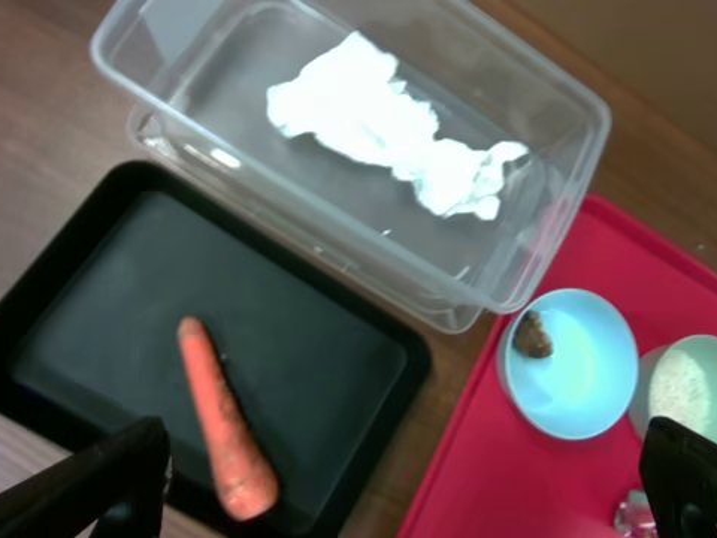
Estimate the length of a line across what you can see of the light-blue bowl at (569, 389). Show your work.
True span ≈ 11.9 cm
Edge pixels: (522, 413), (621, 315)
Span in pixels = √((621 - 522)² + (413 - 315)²) = 139 px
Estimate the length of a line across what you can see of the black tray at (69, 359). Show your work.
True span ≈ 27.6 cm
Edge pixels: (33, 263), (378, 457)
Span in pixels = √((378 - 33)² + (457 - 263)²) = 396 px
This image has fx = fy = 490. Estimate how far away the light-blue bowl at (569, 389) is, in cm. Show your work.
Depth = focal length · true span / span in pixels = 490 · 11.9 / 139 = 41.9 cm
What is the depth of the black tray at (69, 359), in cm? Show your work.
Depth = focal length · true span / span in pixels = 490 · 27.6 / 396 = 34.2 cm
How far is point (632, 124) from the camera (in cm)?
50.4
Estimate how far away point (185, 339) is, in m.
0.350
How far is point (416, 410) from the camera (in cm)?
40.2
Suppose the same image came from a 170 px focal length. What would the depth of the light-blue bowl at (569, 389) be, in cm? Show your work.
Depth = focal length · true span / span in pixels = 170 · 11.9 / 139 = 14.6 cm
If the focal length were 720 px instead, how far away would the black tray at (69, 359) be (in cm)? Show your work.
Depth = focal length · true span / span in pixels = 720 · 27.6 / 396 = 50.2 cm
